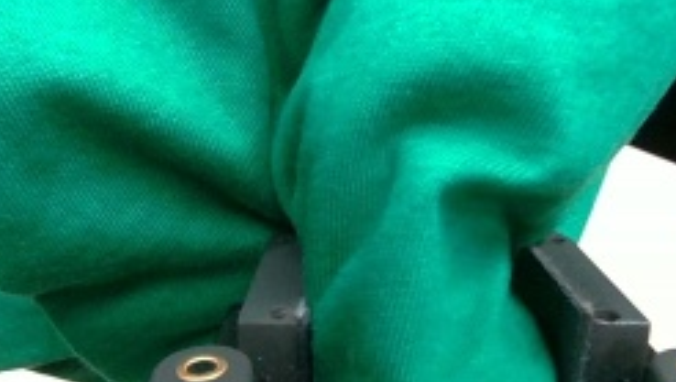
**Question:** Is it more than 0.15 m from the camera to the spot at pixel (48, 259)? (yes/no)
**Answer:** no

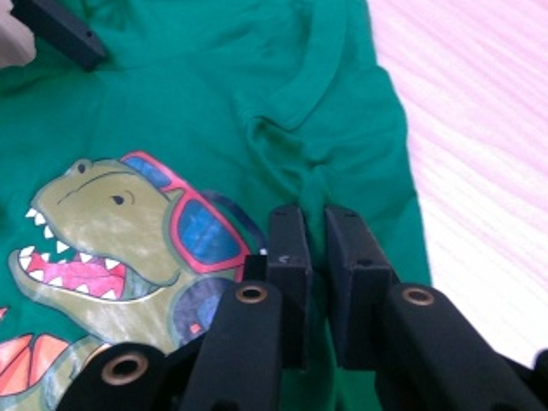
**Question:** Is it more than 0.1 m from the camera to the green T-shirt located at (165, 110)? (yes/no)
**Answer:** yes

